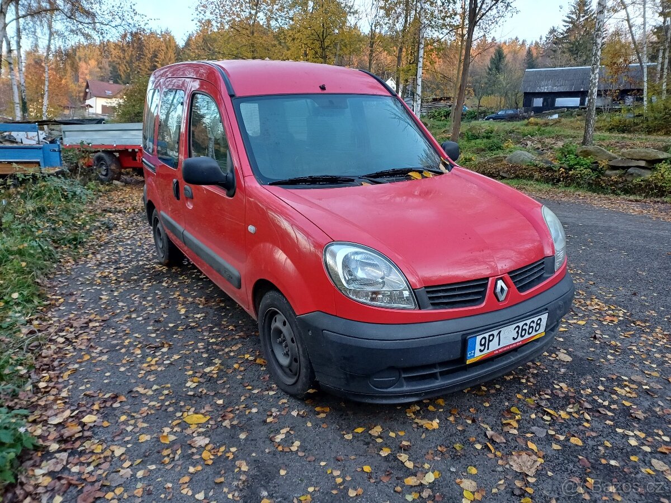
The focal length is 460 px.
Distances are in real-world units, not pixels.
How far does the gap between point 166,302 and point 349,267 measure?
3008mm

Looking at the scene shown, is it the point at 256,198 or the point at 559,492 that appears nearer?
the point at 559,492

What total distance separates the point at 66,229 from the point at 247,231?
5.31 meters

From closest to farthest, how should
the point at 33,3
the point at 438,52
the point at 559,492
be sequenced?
the point at 559,492 → the point at 438,52 → the point at 33,3

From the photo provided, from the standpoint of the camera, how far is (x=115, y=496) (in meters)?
2.29

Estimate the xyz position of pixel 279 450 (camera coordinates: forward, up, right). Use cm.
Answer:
(258, -111, -31)

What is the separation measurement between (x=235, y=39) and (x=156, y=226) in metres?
18.7

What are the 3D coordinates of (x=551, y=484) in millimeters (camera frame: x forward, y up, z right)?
(2289, -1152, 1067)

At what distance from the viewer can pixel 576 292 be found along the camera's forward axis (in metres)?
4.76

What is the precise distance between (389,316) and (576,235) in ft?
19.4

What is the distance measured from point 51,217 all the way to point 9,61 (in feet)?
67.2

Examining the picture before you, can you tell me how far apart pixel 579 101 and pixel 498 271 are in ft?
164

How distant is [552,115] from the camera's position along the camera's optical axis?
34.3m

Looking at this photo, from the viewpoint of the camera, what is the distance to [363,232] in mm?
2500

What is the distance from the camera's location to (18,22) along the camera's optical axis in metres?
24.9

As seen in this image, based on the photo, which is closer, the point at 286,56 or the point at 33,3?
the point at 286,56

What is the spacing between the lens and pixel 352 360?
235cm

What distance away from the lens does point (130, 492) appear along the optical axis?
2.32m

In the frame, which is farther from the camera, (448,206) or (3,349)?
(3,349)

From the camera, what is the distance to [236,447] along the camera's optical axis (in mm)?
2609

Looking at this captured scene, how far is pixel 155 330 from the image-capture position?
13.6 feet

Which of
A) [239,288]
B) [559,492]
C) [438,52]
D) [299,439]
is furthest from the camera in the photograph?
[438,52]

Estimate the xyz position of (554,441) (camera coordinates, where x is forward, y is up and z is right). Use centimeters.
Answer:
(258, -106, 122)
